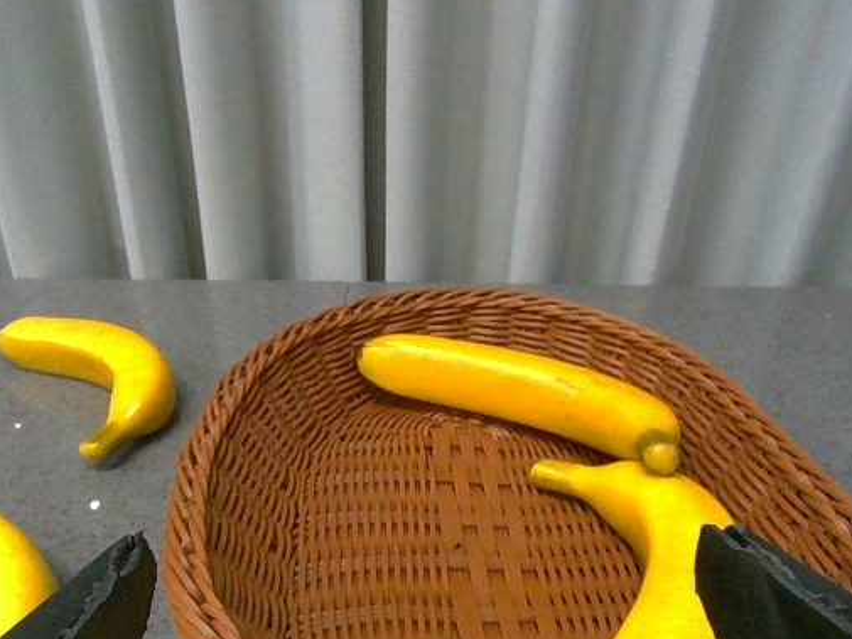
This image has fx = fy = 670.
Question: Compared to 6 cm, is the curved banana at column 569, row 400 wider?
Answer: No.

